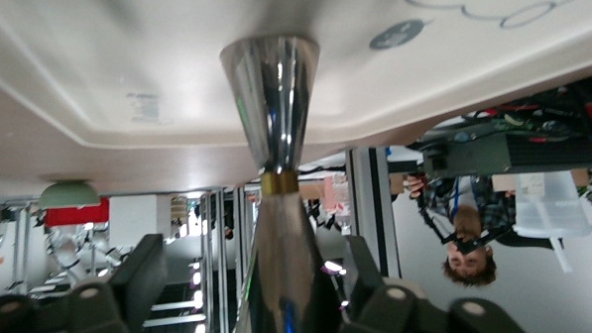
Give the straight-line distance between the metal jigger and the tool tip.
Answer: 0.043 meters.
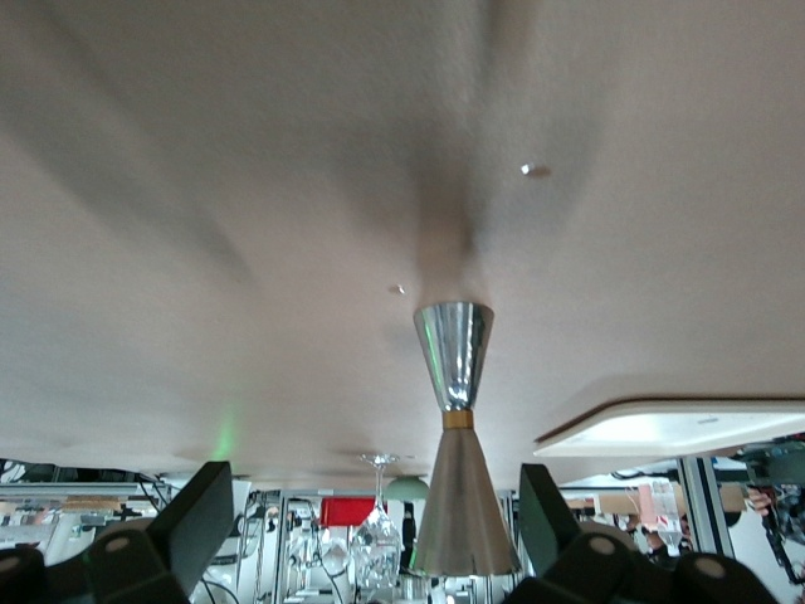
Give the straight-line distance between the metal jigger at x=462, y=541 and the tool tip.
Answer: 0.047 meters.
